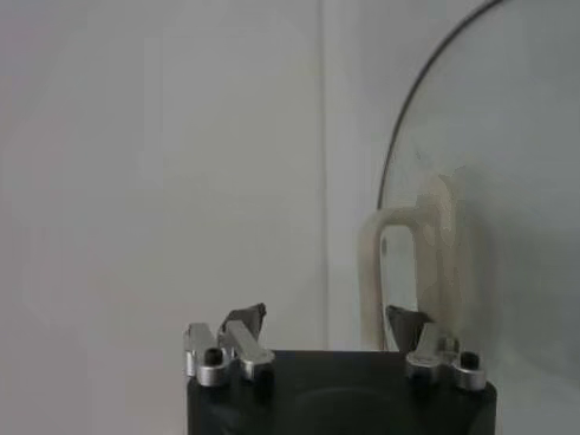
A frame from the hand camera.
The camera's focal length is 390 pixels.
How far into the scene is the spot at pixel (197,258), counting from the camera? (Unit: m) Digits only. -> 0.512
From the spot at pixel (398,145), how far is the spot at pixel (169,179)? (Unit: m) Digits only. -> 0.312
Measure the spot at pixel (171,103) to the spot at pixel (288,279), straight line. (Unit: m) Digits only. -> 0.272
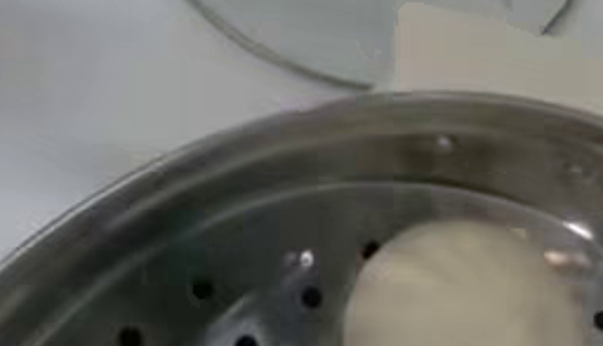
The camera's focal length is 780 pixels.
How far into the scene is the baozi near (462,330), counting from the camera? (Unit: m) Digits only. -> 0.233
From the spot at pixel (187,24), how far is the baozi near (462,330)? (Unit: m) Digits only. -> 0.252
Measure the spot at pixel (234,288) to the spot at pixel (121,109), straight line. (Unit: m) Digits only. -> 0.194
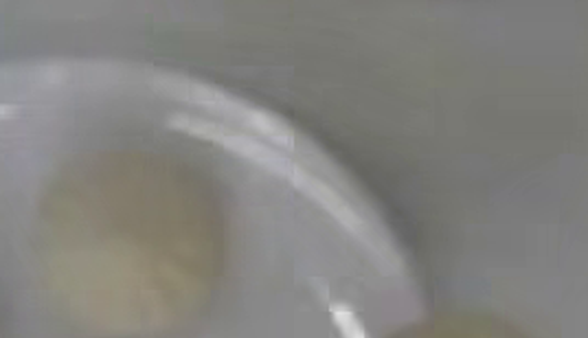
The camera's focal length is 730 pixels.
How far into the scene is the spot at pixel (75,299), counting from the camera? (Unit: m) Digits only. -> 0.356
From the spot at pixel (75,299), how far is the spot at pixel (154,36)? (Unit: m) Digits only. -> 0.134
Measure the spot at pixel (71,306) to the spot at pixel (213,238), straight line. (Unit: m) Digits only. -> 0.071
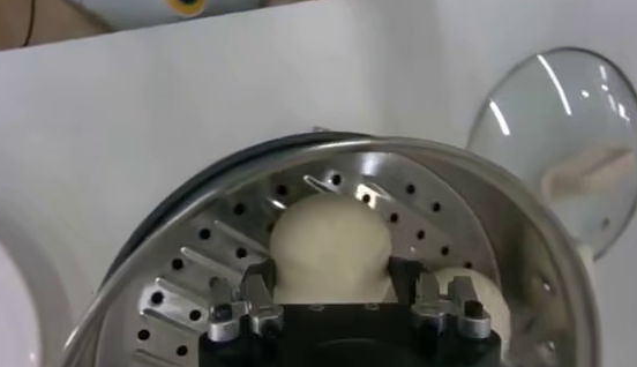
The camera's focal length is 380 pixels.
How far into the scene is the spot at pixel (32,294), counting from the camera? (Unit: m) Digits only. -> 0.311
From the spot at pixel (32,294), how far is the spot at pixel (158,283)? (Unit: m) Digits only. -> 0.175
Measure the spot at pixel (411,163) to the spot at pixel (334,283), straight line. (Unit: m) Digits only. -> 0.097
